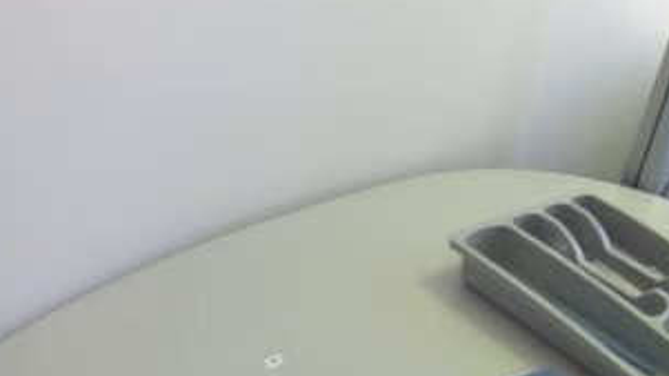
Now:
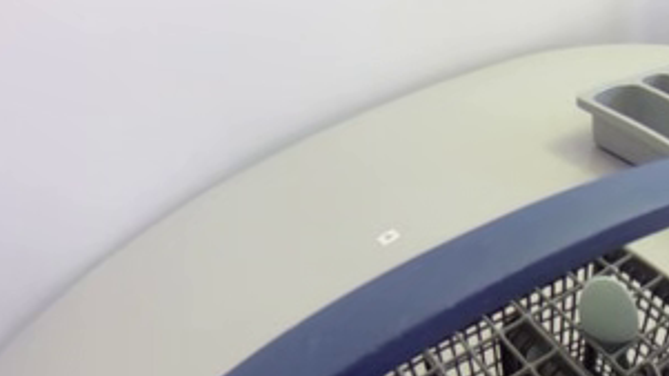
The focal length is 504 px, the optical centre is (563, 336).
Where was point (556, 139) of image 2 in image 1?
[429, 273]
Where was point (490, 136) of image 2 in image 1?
[369, 265]
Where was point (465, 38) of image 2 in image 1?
[359, 157]
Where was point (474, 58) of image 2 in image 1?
[365, 177]
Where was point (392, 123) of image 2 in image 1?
[283, 239]
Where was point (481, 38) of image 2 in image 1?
[373, 158]
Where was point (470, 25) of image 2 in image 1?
[364, 144]
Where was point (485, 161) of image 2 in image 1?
[362, 291]
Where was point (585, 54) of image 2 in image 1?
[468, 180]
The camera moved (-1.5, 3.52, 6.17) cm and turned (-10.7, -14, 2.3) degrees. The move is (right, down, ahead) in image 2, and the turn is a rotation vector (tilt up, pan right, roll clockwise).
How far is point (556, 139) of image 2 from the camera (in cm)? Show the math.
In image 1: (429, 273)
Lens distortion: too large to triangulate
Depth ≈ 53.3 cm
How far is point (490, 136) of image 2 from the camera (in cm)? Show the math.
In image 1: (369, 265)
Lens distortion: too large to triangulate
Depth ≈ 53.4 cm
